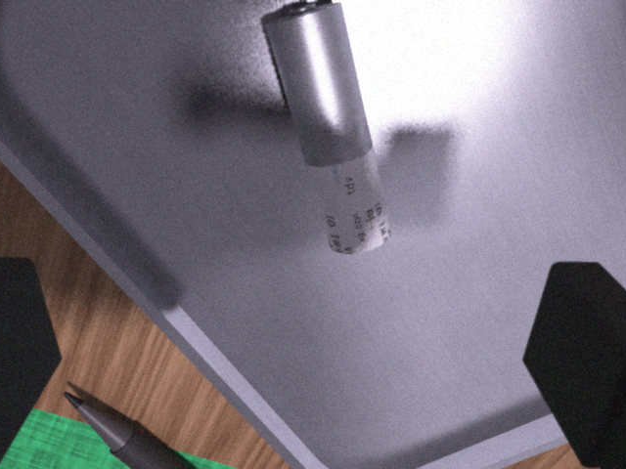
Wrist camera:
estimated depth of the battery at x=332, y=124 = 13.4 centimetres
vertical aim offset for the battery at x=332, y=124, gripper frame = Up 1.8 centimetres
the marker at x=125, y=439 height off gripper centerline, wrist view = Down 11.8 centimetres
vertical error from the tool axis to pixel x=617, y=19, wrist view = Up 4.3 centimetres
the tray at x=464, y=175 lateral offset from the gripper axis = Right 5.6 centimetres
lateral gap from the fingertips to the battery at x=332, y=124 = Right 1.0 centimetres
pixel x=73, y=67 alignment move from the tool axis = Left 6.6 centimetres / up 2.9 centimetres
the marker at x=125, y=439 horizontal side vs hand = Left
